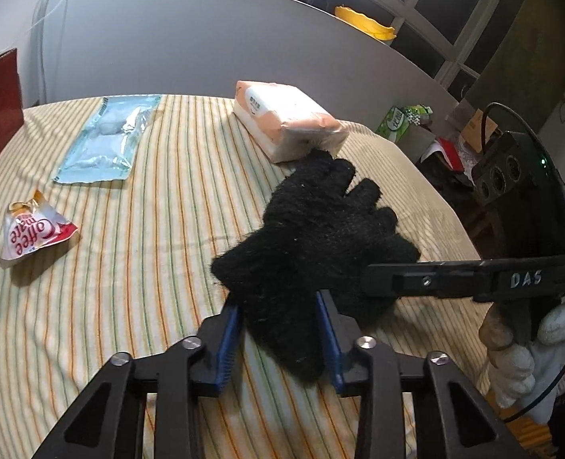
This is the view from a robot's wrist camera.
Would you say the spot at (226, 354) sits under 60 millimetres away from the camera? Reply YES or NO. NO
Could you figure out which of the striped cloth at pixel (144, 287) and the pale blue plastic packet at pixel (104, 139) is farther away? the pale blue plastic packet
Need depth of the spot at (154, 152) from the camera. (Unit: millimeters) about 177 millimetres
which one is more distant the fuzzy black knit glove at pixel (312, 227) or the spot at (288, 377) the fuzzy black knit glove at pixel (312, 227)
